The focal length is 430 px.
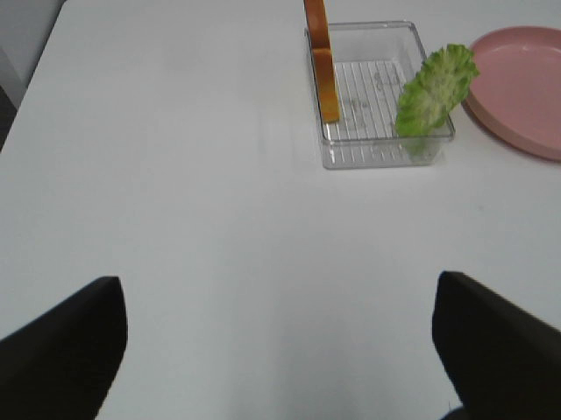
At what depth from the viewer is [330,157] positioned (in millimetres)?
450

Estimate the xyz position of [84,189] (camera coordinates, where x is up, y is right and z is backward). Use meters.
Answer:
(0.001, -0.199, -0.447)

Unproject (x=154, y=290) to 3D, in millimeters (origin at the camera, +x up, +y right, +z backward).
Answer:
(-88, -110, -385)

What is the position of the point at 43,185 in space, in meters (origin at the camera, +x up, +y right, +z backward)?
(0.005, -0.242, -0.449)

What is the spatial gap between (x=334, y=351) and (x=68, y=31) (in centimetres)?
54.0

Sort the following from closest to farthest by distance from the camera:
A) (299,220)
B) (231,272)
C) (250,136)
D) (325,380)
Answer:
1. (325,380)
2. (231,272)
3. (299,220)
4. (250,136)

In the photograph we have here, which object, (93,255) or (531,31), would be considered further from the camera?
(531,31)

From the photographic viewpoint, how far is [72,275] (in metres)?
0.392

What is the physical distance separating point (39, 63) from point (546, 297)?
24.58 inches

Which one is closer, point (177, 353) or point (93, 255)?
point (177, 353)

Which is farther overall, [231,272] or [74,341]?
[231,272]

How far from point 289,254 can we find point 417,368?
143 mm

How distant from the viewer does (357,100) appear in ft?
1.736

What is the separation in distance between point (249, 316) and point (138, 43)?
1.336 ft

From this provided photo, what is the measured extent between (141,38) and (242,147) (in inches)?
9.45

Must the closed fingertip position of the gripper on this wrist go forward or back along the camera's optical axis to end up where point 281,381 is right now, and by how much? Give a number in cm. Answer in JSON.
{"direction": "forward", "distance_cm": 22.1}

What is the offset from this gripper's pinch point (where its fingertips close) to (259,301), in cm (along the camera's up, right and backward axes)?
(-6.5, -1.7, -25.8)

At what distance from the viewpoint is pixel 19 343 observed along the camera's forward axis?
8.3cm

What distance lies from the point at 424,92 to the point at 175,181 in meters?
0.288

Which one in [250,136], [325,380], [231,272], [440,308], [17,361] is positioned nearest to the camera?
[17,361]

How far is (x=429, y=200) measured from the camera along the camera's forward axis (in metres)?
0.443

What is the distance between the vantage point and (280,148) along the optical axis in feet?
1.581

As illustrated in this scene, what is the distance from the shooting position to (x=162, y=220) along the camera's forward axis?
0.426m

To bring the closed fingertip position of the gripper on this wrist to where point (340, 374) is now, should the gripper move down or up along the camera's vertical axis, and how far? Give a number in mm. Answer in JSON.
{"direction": "down", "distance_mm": 114}

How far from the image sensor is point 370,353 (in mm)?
355

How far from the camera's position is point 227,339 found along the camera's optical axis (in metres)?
0.360

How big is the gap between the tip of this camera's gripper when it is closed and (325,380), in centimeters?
25.4
